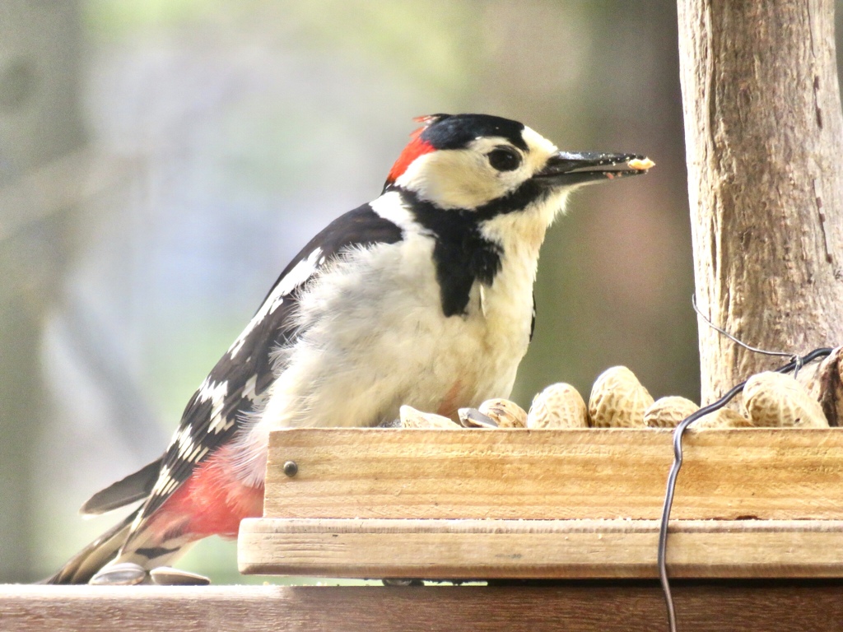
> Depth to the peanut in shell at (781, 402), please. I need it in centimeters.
About 42.2 cm from the camera.
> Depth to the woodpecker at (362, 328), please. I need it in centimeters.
About 52.4 cm from the camera.
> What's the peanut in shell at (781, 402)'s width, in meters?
It's about 0.014 m across.
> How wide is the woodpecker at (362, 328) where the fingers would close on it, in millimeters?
The woodpecker at (362, 328): about 74 mm.
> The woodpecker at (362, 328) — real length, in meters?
Best guess, 0.242 m.
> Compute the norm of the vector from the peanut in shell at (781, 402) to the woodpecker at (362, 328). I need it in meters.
Approximately 0.152 m.
